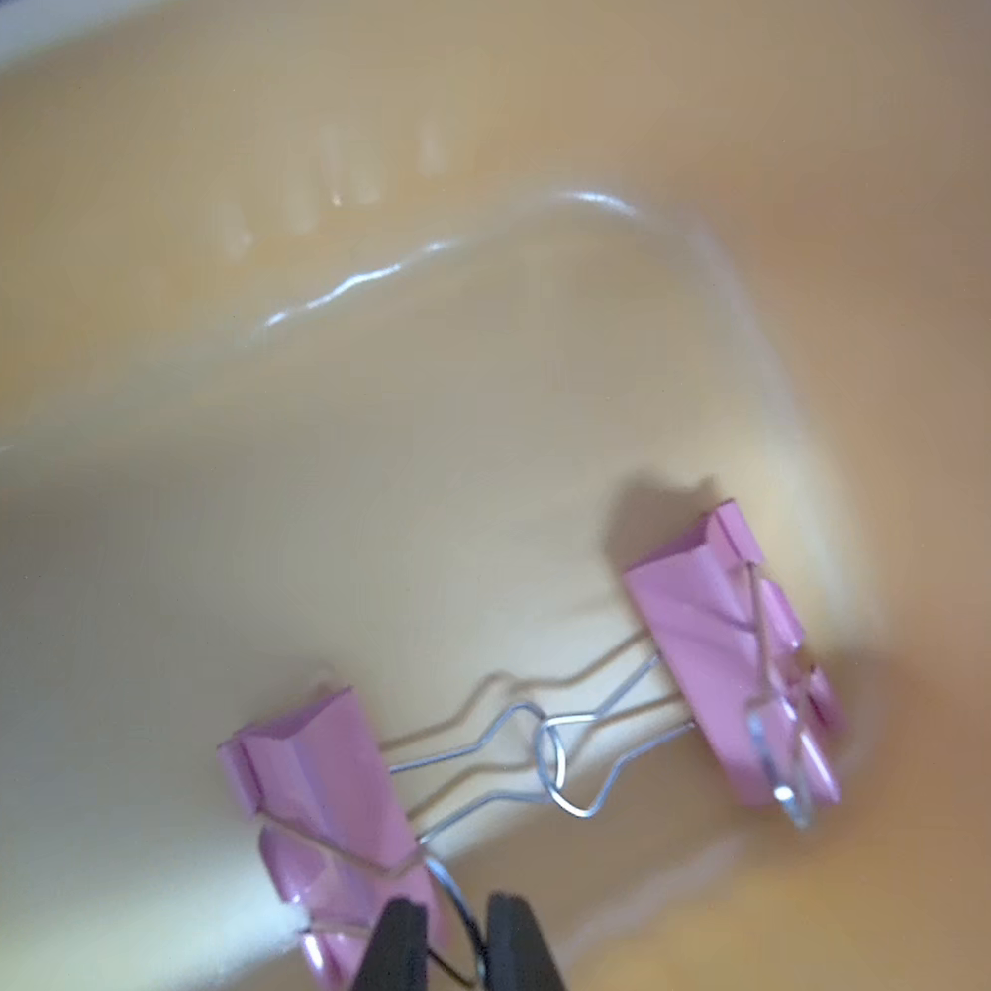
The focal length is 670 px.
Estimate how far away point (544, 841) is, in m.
0.14
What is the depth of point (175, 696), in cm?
13.4
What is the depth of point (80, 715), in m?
0.13
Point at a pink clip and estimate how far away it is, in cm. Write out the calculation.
Position in the image: (726, 626)
Edges: (677, 540), (816, 799)
Apparent size = √((816 − 677)² + (799 − 540)²) = 294 px
Real size ≈ 5.7 cm
Distance from the camera = focal length × real size ÷ apparent size = 670 × 5.7 ÷ 294 = 13.0 cm
